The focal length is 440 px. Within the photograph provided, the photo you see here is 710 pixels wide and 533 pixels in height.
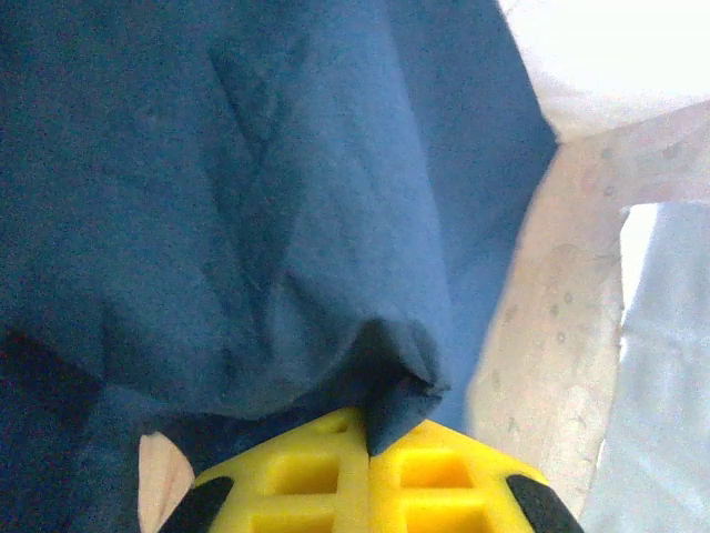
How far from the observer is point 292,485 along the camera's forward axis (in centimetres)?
7.1

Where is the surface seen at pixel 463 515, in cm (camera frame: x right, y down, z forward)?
(1.4, 3.3, 5.7)

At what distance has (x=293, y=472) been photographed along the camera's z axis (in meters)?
0.071

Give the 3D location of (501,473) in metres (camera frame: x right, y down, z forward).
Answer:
(0.021, 0.030, 0.063)

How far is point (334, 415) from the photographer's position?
0.273ft

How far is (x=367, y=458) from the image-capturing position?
2.68 inches

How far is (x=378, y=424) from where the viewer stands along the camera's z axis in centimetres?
7.6

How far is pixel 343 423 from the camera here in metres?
0.081

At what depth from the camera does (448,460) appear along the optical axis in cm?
7.0

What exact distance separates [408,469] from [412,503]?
0.044 ft

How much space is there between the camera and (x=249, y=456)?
0.226ft

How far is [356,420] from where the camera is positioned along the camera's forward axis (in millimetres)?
82

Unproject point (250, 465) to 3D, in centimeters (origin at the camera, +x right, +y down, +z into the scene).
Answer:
(-1.7, 3.0, 6.6)
